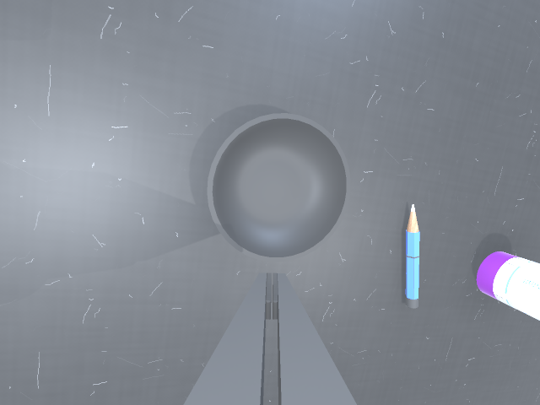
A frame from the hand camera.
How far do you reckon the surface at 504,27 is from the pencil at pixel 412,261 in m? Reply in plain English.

I get 0.20m.

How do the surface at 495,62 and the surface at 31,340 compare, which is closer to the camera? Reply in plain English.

The surface at 31,340, by the look of it.

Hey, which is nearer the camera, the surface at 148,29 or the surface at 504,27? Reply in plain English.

That would be the surface at 148,29.

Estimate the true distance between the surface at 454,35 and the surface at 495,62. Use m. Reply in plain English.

That's roughly 0.05m.

